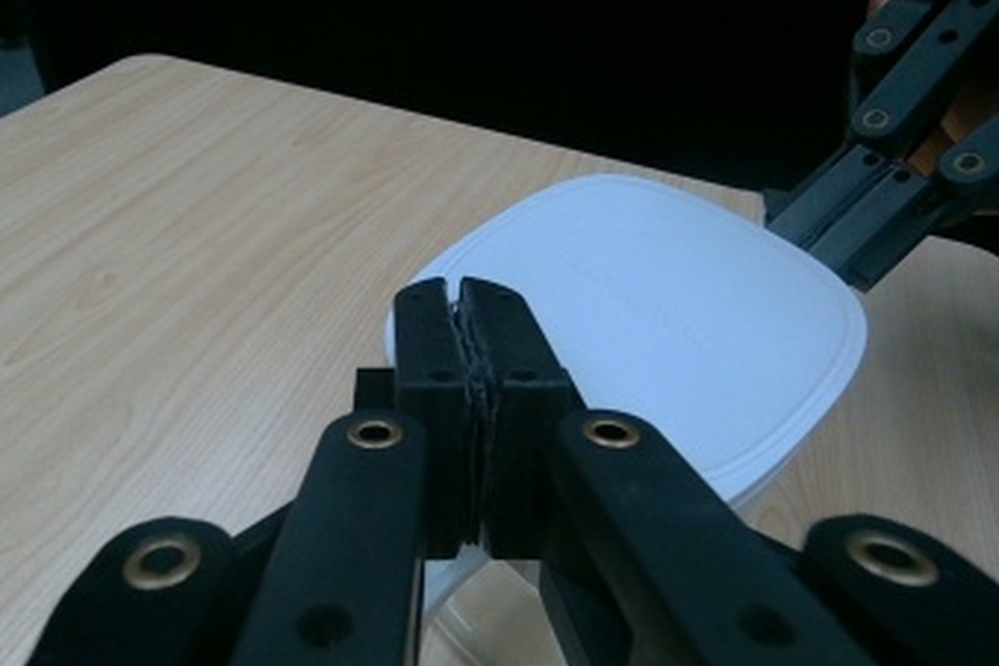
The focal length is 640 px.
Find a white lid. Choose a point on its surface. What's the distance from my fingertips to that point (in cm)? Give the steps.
Where the fingertips would meet: at (464, 356), depth ≈ 11.2 cm
White lid: at (702, 325), depth ≈ 11.6 cm
Forward = object depth - fingertip depth = 11.6 - 11.2 = 0.4 cm
Right of the fingertips ≈ 4.4 cm
Down from the fingertips ≈ -0.6 cm
Straight-line distance = √(forward² + right² + down²) = √(0.4² + 4.4² + (-0.6)²) = 4.5 cm
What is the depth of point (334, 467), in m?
0.071
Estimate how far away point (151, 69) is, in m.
0.483
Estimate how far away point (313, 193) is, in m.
0.368
